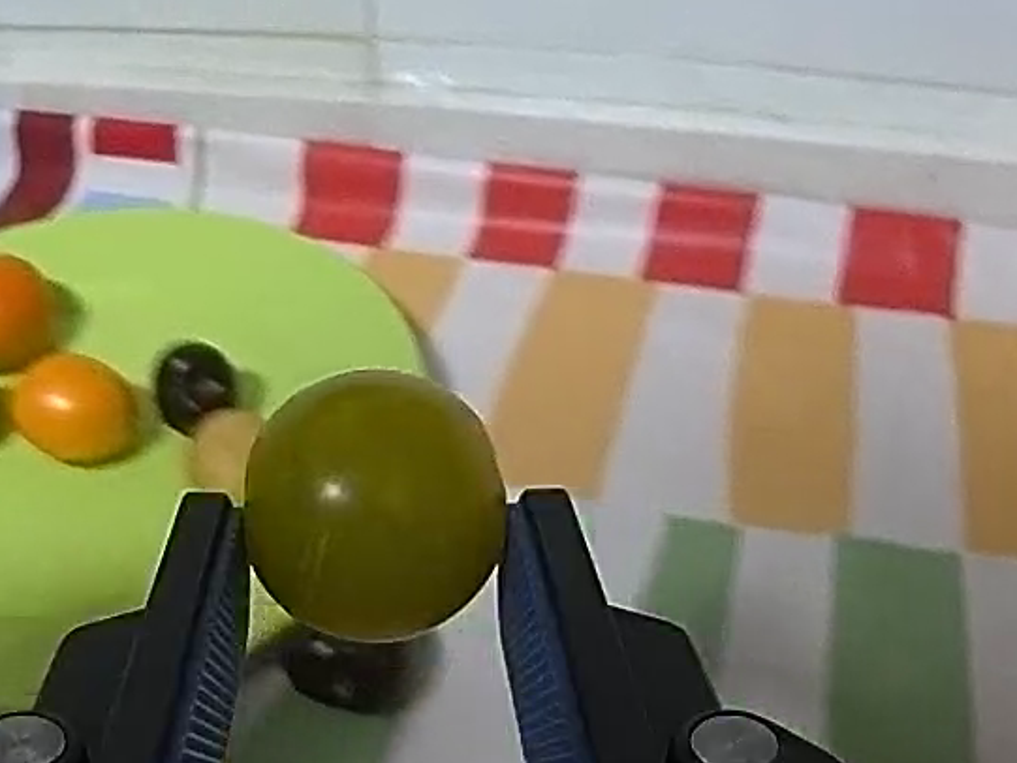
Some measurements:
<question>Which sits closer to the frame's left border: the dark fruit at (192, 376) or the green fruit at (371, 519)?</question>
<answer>the dark fruit</answer>
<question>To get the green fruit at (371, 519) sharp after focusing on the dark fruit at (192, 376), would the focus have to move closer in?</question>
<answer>yes</answer>
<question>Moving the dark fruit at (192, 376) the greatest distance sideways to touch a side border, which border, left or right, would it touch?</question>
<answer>right</answer>
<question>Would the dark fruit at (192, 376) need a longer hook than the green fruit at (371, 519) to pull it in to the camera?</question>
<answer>yes</answer>
